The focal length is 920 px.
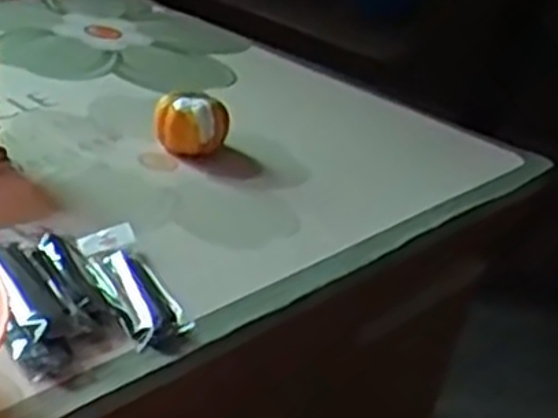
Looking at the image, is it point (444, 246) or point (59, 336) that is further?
point (444, 246)

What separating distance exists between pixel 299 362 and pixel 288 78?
0.42 meters

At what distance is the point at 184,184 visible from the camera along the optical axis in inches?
36.45

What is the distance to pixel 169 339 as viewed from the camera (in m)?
0.70

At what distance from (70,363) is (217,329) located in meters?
0.13

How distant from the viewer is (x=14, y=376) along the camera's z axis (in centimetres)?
61.3

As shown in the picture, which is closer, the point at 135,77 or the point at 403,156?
the point at 135,77

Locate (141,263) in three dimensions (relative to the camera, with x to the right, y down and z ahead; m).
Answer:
(-0.117, 0.046, 0.776)

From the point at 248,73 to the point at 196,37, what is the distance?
0.10 m

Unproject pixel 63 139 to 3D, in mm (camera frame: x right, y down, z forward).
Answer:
(-239, -78, 1005)

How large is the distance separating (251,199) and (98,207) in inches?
6.18

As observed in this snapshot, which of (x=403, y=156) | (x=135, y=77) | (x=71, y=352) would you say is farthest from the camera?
(x=403, y=156)

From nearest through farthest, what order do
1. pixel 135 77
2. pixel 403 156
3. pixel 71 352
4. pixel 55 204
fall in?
pixel 71 352, pixel 55 204, pixel 135 77, pixel 403 156

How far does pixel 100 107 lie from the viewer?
107.2 cm

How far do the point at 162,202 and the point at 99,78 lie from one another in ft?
1.14

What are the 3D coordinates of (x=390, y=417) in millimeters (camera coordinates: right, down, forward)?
(172, 329, 1469)

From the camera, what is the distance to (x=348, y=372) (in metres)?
1.42

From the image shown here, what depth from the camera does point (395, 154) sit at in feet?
4.34

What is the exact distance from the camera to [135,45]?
4.218 ft

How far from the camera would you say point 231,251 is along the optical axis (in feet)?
2.88

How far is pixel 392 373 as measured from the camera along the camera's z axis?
4.752 ft

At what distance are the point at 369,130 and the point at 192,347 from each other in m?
0.70

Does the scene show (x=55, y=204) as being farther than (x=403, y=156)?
No
